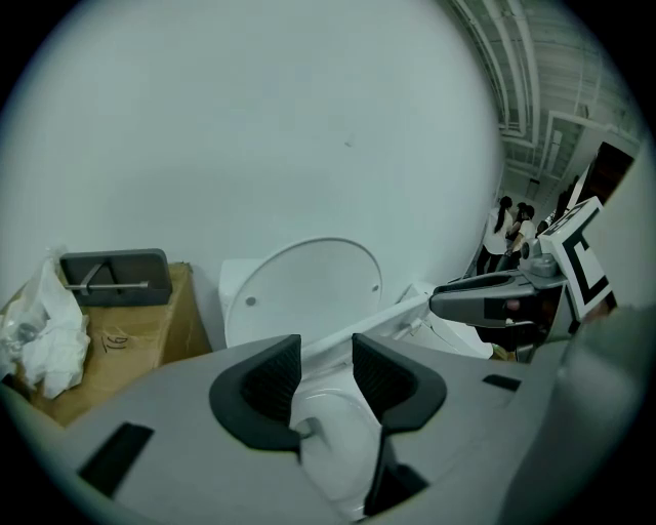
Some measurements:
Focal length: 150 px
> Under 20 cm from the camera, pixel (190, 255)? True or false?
False.
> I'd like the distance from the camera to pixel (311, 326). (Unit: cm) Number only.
31.5
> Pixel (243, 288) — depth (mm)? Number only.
214
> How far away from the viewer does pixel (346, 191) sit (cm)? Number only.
46.9
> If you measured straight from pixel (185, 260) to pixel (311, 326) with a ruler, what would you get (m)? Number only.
0.371
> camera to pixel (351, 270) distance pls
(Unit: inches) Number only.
12.3
